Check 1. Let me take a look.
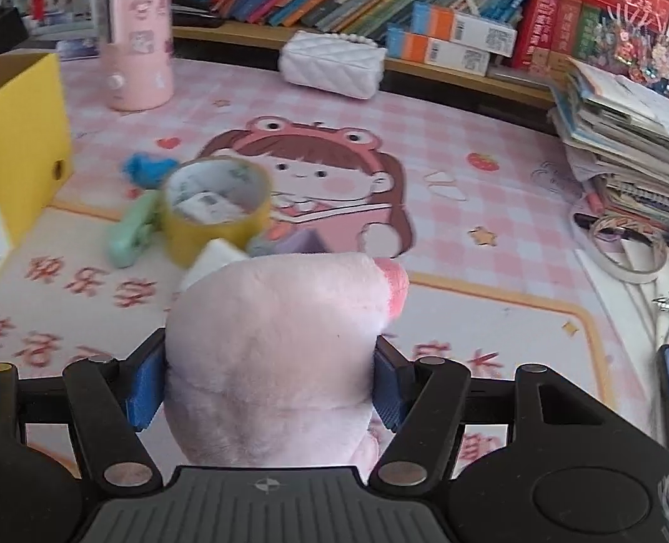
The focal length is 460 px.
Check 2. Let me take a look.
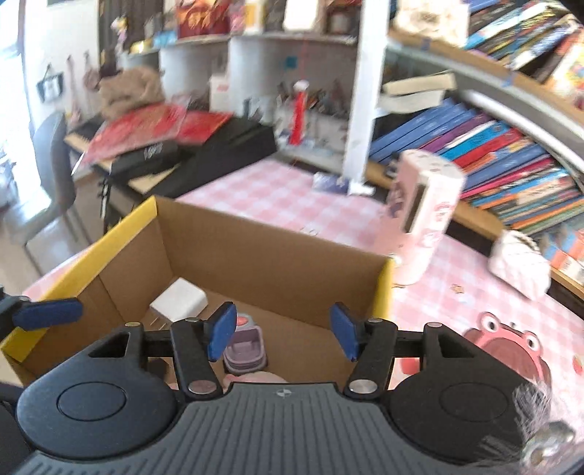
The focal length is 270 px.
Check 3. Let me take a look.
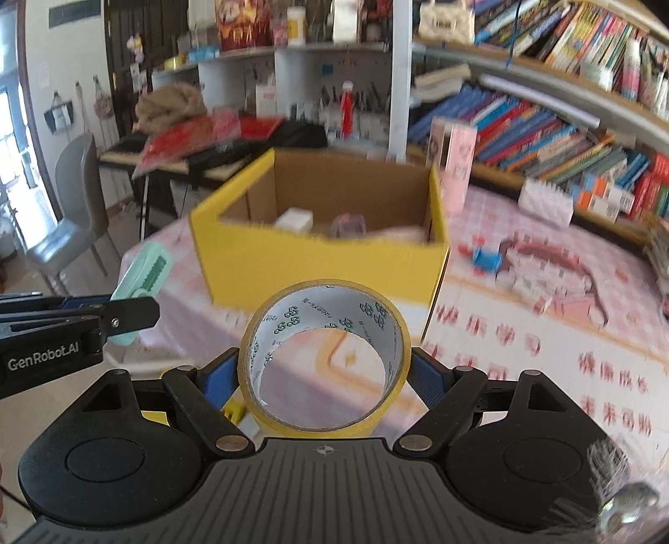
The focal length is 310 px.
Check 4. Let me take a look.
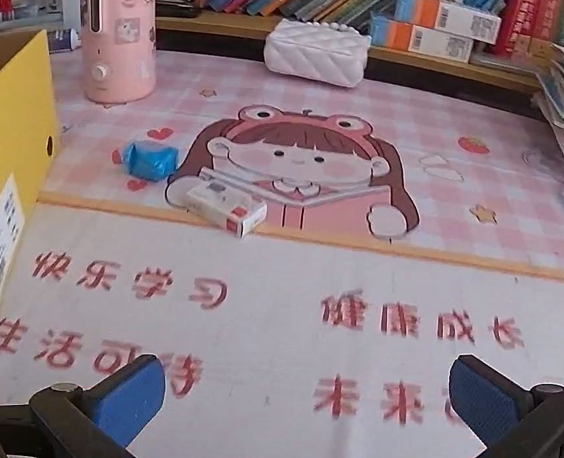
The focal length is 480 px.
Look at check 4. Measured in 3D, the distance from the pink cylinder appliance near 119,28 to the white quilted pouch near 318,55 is twenty-three centimetres.
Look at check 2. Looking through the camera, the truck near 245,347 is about twenty-two centimetres away.
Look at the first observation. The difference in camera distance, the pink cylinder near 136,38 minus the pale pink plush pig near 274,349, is thirty centimetres.
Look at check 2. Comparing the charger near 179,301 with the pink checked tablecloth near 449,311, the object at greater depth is the pink checked tablecloth.
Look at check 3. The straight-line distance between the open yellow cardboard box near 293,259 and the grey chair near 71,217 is one hundred fifty-six centimetres.
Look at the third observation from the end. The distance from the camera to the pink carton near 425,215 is twenty-seven centimetres.
